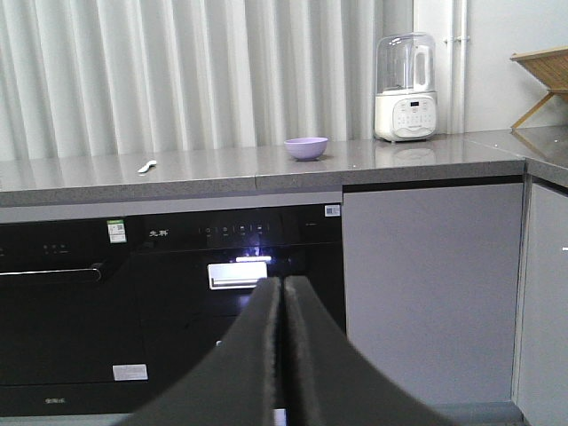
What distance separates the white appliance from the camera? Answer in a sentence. Its depth is about 1.54 m.
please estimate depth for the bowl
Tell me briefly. Close to 1.37 m.
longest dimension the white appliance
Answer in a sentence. I'd guess 0.35 m.
